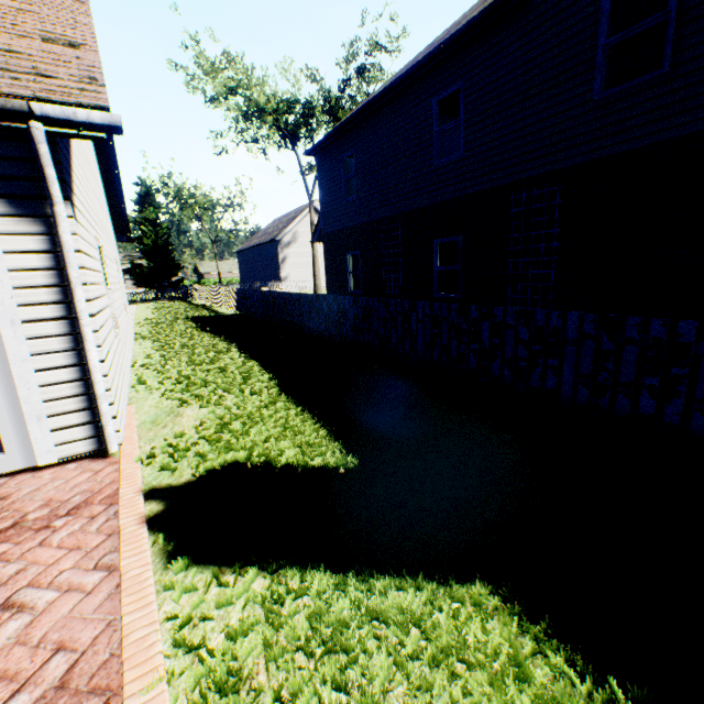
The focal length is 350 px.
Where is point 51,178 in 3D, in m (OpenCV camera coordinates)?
(-2.78, -1.60, 3.26)

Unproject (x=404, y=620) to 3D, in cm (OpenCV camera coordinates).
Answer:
(28, 146, 192)

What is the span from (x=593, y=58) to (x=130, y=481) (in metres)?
9.33

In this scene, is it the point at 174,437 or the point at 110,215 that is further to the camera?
the point at 110,215

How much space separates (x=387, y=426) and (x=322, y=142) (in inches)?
520

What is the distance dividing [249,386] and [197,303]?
2717 cm

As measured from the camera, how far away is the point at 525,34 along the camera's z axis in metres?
6.97

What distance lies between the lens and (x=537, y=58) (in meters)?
6.85

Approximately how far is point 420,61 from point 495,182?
3.79 m

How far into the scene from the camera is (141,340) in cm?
1157

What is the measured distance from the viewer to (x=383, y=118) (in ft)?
36.0

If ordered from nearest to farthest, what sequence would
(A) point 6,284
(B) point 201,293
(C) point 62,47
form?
(A) point 6,284
(C) point 62,47
(B) point 201,293

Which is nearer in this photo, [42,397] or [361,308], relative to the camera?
[42,397]

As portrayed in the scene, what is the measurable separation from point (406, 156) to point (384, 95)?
1.83m

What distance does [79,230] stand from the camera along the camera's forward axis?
12.5 feet

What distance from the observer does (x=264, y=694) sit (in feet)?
5.57

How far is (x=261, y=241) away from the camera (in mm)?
46094

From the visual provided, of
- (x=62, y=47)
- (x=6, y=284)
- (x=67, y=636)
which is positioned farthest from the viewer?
(x=62, y=47)

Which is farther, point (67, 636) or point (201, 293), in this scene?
point (201, 293)

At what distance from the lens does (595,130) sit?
6.21m

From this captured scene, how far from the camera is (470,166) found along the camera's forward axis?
336 inches

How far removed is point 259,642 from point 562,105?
8.96 metres

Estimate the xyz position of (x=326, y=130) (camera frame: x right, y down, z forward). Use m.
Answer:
(-2.83, -24.26, 38.53)
